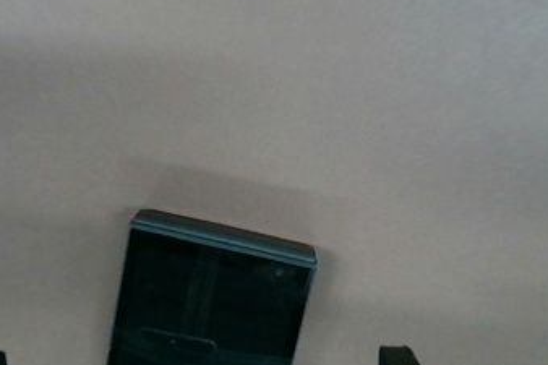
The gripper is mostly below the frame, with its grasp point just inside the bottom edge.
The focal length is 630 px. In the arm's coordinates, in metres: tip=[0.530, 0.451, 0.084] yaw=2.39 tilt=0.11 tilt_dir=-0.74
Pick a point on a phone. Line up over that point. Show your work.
Phone: pixel (209, 326)
Spot straight below the gripper: (226, 270)
Offset right in the picture ≈ -0.007 m
Offset up in the picture ≈ -0.023 m
Picture right, in the arm's axes = (cos(yaw), sin(yaw)) = (cos(2.39), sin(2.39)) = (-0.731, 0.683)
Picture up, in the arm's axes = (-sin(yaw), cos(yaw)) = (-0.683, -0.731)
Move = offset right · picture right + offset up · picture up = -0.007 · (-0.731, 0.683) + (-0.023) · (-0.683, -0.731) = (0.021, 0.012) m
Goal = tip + move = (0.530, 0.451) + (0.021, 0.012) = (0.551, 0.463) m
Length of the move = √(0.021² + 0.012²) = 0.024 m
Lined up before the move (within 0.02 m)? 0.024 ≥ 0.02, so no
